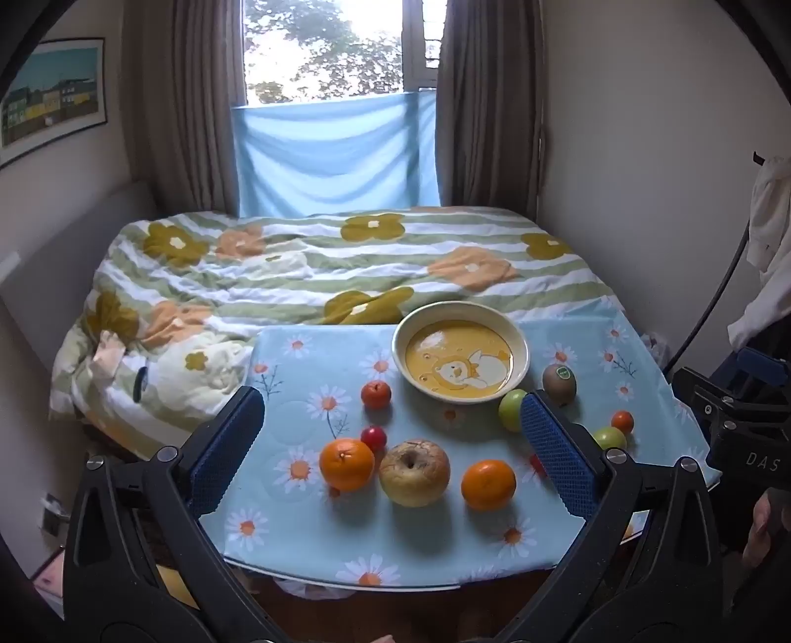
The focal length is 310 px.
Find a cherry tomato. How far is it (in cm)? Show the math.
Pixel: (374, 393)
Edges: (361, 395), (391, 395)
Apparent size = 391 - 361 = 30 px
Physical size ≈ 3.8 cm
Depth = focal length · physical size / apparent size = 310 · 3.8 / 30 = 39.3 cm
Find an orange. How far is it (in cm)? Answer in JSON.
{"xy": [490, 481], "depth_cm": 25.3}
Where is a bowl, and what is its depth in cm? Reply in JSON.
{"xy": [443, 311], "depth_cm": 50.4}
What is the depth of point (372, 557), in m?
0.226
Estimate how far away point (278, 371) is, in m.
0.435
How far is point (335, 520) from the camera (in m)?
0.261
